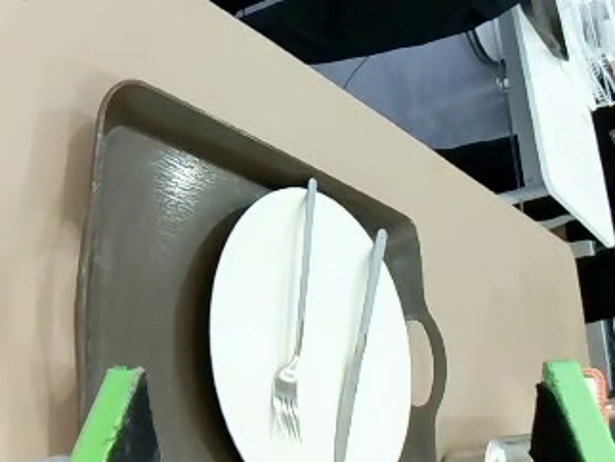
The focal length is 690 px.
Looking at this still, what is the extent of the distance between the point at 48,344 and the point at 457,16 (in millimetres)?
992

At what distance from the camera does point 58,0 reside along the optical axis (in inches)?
16.46

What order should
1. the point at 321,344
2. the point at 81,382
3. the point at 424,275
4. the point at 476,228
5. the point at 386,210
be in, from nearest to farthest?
the point at 81,382 < the point at 321,344 < the point at 386,210 < the point at 424,275 < the point at 476,228

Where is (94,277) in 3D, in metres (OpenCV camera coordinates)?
(-0.125, 0.028, 0.396)

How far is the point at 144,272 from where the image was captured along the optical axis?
430 mm

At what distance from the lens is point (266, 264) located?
0.500m

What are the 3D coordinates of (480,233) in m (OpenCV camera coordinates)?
(0.226, 0.005, 0.892)

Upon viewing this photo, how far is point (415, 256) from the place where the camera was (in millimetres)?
678

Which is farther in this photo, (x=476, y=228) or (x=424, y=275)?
(x=476, y=228)

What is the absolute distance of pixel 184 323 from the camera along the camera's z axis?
0.447 metres

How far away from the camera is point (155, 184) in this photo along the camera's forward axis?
0.453m

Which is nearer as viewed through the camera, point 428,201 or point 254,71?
point 254,71

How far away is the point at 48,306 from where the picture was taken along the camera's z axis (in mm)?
371

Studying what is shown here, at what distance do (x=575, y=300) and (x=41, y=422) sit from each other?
3.539ft

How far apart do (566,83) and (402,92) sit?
1.192 meters

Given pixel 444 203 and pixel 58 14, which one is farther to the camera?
pixel 444 203

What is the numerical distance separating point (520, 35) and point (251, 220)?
1.096m

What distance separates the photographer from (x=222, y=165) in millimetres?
506

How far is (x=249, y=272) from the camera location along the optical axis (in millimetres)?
481

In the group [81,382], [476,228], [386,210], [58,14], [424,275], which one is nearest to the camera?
[81,382]

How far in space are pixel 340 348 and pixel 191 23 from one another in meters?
0.284

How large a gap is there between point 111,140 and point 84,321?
0.123 meters

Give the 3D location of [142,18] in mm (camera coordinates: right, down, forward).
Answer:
(-121, -153, 478)
